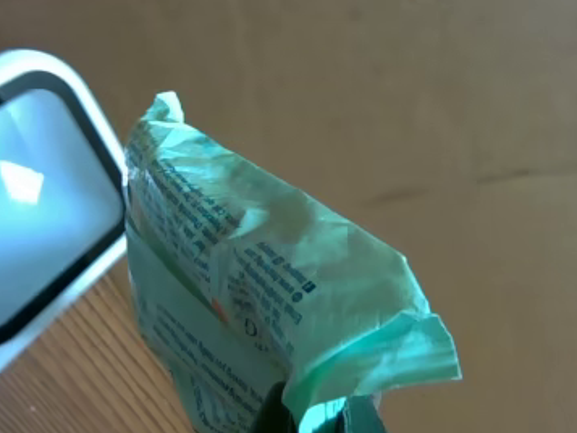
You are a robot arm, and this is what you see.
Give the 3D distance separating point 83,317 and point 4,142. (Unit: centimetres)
15.0 cm
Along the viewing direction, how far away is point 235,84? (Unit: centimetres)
26.9 cm
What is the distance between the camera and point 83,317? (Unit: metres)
0.305 m
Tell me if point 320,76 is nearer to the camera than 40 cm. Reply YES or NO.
YES
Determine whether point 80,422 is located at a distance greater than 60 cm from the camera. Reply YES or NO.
NO
